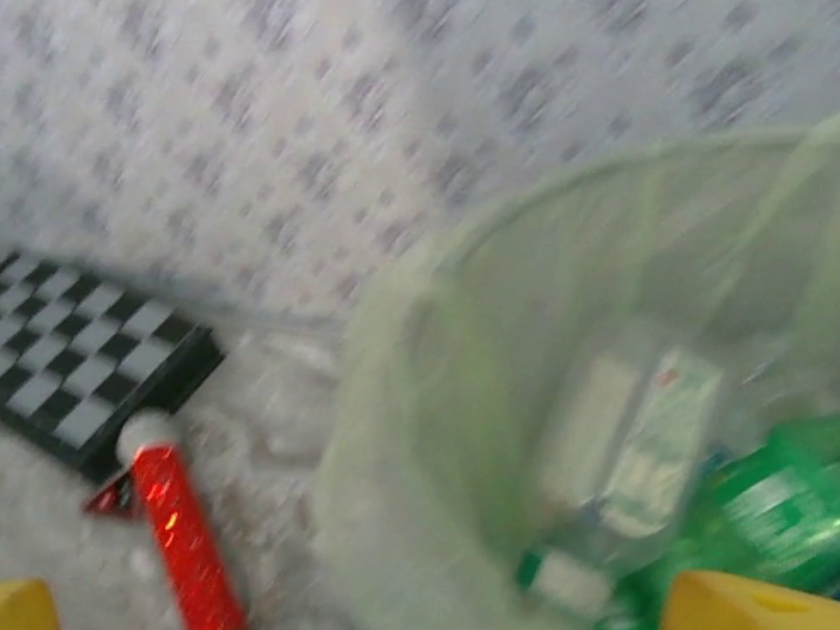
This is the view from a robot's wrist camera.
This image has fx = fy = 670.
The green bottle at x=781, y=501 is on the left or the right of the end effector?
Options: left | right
right
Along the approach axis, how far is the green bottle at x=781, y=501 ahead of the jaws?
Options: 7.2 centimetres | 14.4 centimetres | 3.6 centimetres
14.4 centimetres
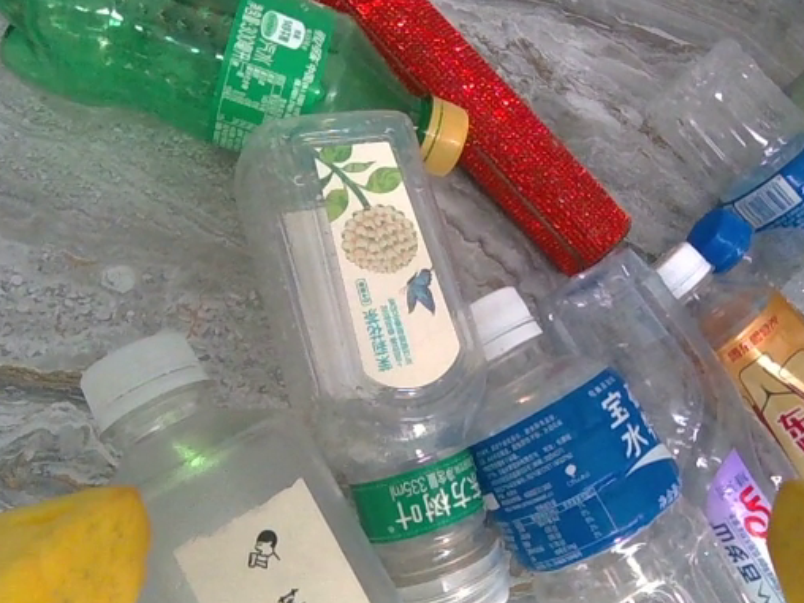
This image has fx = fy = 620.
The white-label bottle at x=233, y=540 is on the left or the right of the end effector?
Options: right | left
left
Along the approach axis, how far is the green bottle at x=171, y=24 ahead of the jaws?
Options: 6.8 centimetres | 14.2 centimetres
14.2 centimetres
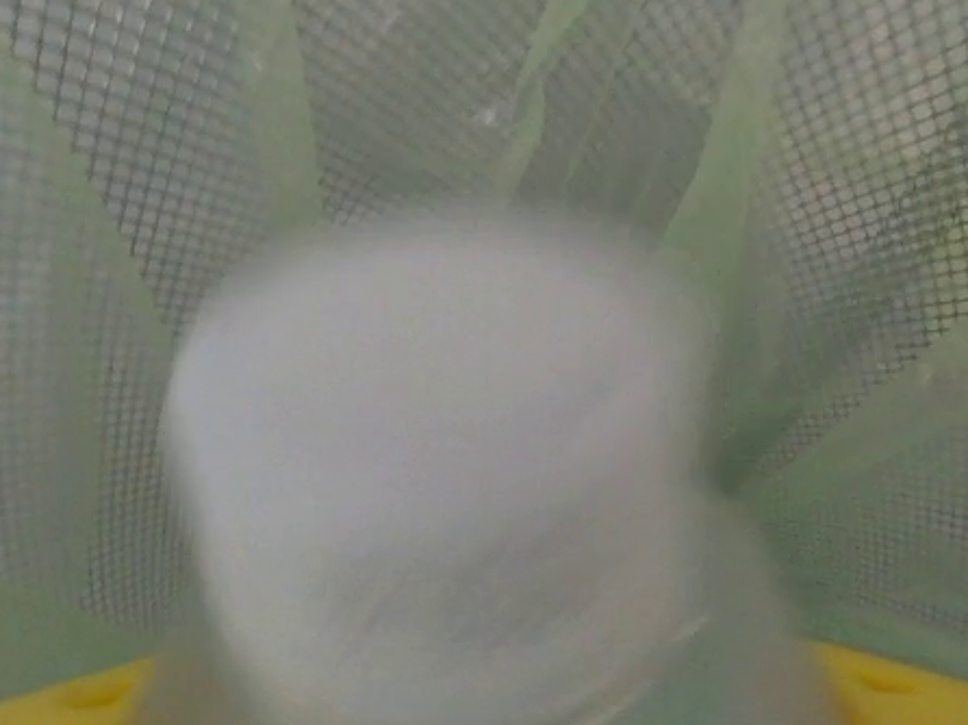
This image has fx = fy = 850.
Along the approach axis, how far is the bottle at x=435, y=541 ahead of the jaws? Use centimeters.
1.4 centimetres.
